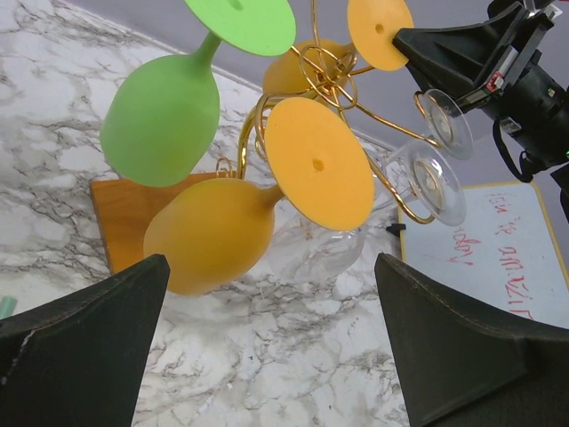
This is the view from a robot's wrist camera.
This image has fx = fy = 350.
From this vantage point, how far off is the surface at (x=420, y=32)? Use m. 0.302 m.
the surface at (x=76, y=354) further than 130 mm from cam No.
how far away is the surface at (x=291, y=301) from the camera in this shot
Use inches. 21.9 in.
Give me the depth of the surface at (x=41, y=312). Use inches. 3.4 in.
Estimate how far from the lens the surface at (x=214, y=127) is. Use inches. 10.7 in.
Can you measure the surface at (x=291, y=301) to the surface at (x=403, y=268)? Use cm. 44.8 cm.
